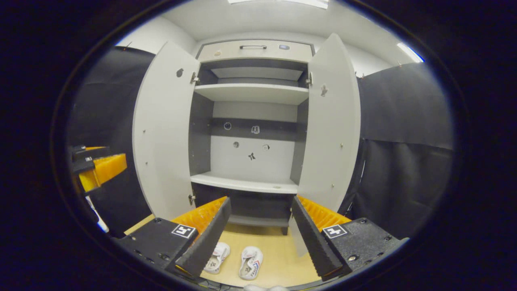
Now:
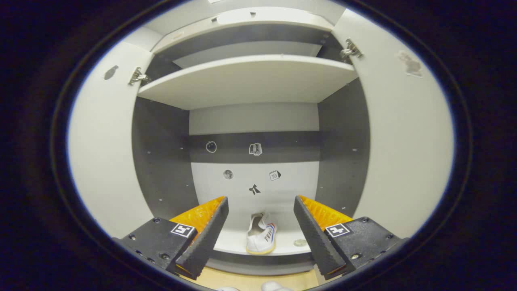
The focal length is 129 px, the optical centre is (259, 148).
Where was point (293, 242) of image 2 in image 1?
[272, 186]
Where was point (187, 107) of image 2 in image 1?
[214, 99]
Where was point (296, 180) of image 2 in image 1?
[278, 152]
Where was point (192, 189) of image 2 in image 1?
[209, 153]
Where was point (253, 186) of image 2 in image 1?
[251, 153]
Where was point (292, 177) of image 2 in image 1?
[276, 150]
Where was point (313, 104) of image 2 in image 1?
[294, 106]
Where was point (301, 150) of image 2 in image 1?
[283, 133]
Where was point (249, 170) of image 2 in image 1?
[250, 143]
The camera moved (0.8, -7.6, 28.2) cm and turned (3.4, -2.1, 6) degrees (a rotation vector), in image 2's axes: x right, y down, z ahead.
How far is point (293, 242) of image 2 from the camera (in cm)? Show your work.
In image 1: (272, 186)
Lens distortion: too large to triangulate
Depth by eye: about 24.9 cm
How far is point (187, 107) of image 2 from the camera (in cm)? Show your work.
In image 1: (214, 99)
Lens distortion: too large to triangulate
Depth by eye: about 40.1 cm
